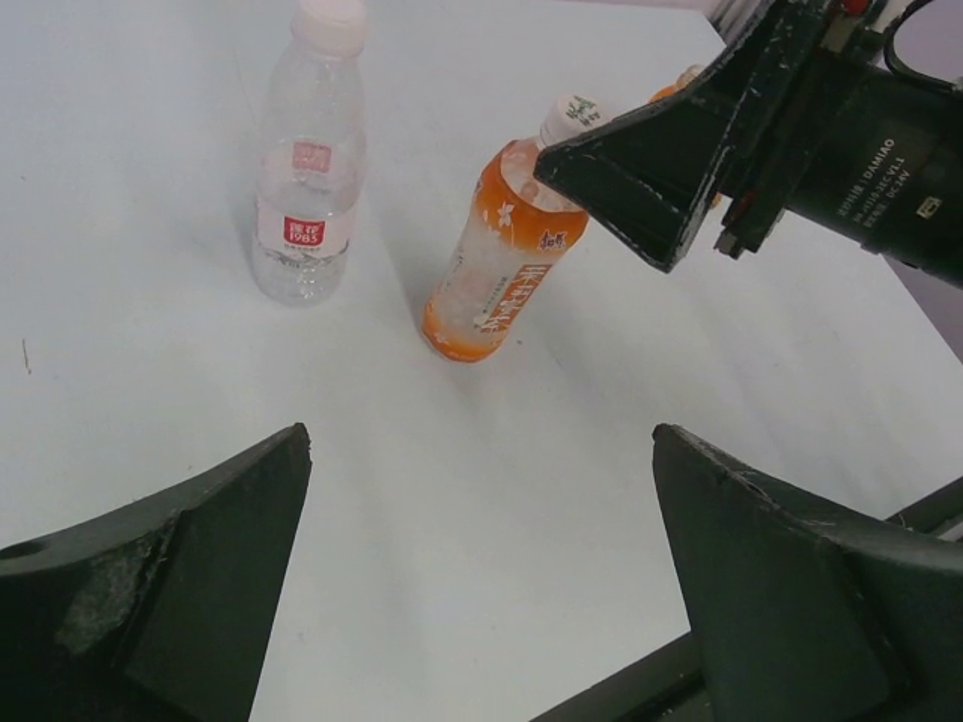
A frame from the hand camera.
Q: With a tolerance of 4 cm, is the gripper pointed at the white cap near <333, 26>? Answer yes or no.
A: No.
Q: How far past the fingertips, in the pointing direction, is the white cap near <333, 26>, in centimetres?
A: 20.5 cm.
Q: Is the tall orange-drink bottle near <522, 226> left or right of the gripper, and by how much, in centimetres?
A: Right: 2.2 cm.
Q: depth from camera for the tall orange-drink bottle near <522, 226>
[centimetres]
A: 32.1 cm.
